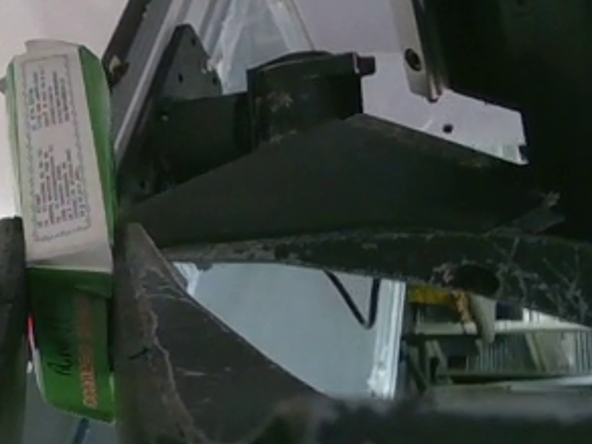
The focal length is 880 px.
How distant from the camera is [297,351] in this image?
30.89 inches

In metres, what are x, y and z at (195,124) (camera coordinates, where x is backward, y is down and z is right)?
(-0.551, -0.061, -0.063)

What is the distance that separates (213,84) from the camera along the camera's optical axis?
0.663 m

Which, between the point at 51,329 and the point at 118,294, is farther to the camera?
the point at 51,329

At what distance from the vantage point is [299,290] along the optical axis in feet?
2.639

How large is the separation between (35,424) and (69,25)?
0.232 meters

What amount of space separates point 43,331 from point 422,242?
78 mm

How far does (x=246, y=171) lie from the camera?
0.688 feet

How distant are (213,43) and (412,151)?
1.656 ft

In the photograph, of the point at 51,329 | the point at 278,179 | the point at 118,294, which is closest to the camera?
the point at 118,294

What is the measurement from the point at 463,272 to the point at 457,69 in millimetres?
54

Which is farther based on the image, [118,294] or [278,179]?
[278,179]

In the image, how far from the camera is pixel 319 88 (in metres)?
0.506

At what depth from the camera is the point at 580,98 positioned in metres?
0.170

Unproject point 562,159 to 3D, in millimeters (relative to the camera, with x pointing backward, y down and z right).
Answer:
(-182, -12, 49)

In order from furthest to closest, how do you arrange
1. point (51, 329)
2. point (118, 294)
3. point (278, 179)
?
point (278, 179)
point (51, 329)
point (118, 294)

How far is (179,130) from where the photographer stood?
21.94 inches

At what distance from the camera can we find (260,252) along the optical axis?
18.6cm

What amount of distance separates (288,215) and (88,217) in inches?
2.52

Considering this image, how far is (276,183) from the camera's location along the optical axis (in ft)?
0.661

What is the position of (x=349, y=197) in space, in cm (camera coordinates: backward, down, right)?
(-19.0, -0.5, 1.0)

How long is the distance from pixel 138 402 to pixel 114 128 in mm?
480
